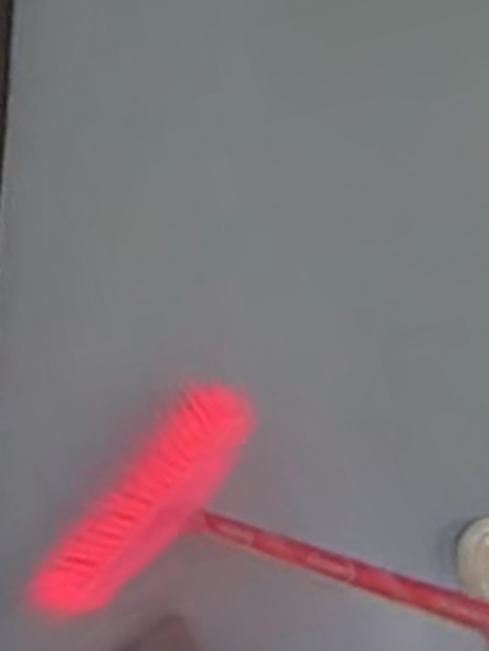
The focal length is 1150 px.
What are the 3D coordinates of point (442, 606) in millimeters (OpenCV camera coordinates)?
(140, 199, 805)

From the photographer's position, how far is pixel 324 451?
208.1 cm

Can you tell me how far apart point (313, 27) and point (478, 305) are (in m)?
0.581

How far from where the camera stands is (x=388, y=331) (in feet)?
6.962

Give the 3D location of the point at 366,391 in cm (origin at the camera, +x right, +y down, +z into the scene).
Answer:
(22.4, 12.2, 210.7)

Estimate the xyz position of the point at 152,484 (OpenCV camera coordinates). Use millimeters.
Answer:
(-100, 172, 1228)

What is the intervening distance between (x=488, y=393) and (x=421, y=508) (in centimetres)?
24.4

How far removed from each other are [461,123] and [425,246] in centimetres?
22.9

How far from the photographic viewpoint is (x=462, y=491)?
208.5 centimetres

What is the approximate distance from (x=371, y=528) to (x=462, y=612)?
1.315 metres

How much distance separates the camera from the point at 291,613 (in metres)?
1.246

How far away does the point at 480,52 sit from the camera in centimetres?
207.7

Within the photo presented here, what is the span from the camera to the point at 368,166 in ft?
6.893

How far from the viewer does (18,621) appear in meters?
1.376

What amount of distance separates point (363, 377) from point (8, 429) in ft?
2.722

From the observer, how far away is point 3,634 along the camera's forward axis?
53.42 inches

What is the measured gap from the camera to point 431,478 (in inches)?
82.61

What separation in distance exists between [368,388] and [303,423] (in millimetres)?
134
